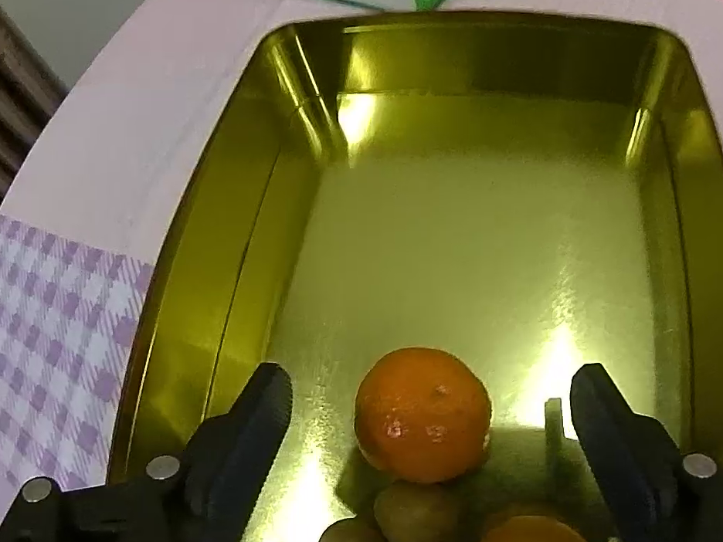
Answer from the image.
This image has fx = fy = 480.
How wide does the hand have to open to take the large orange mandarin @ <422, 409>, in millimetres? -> about 37 mm
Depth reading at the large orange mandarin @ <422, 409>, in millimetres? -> about 121 mm
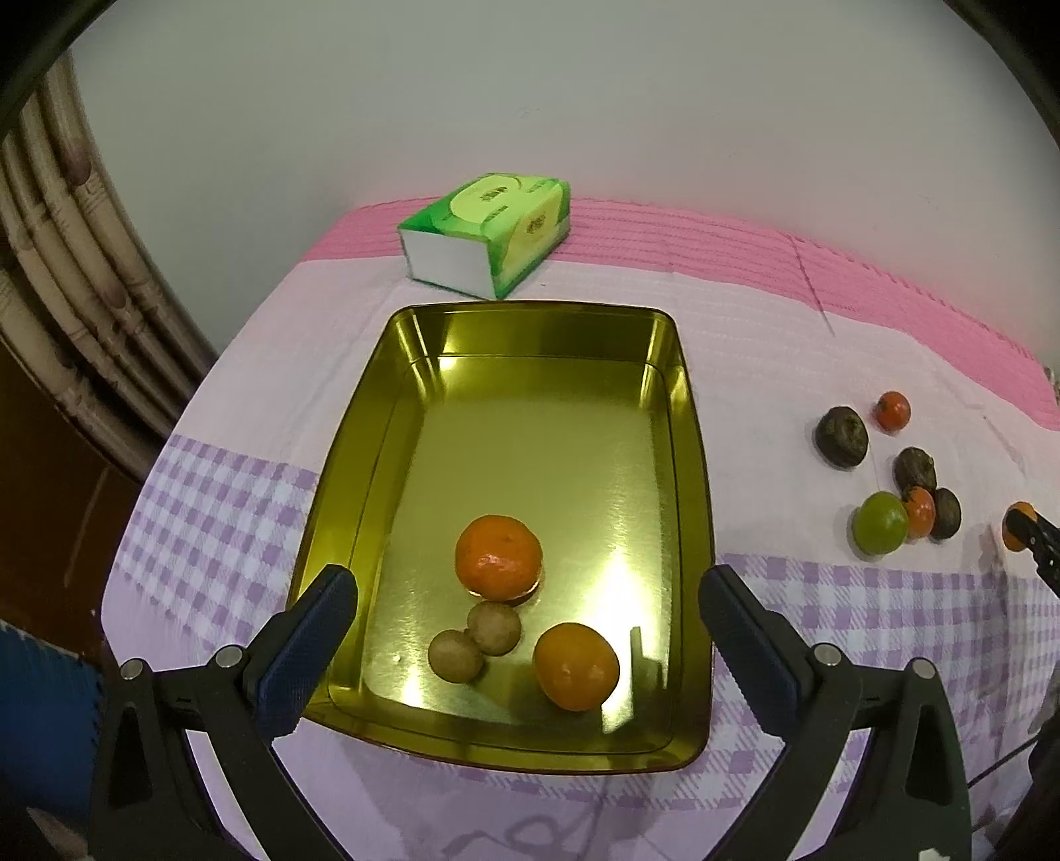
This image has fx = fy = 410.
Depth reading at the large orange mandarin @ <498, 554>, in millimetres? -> about 170 mm
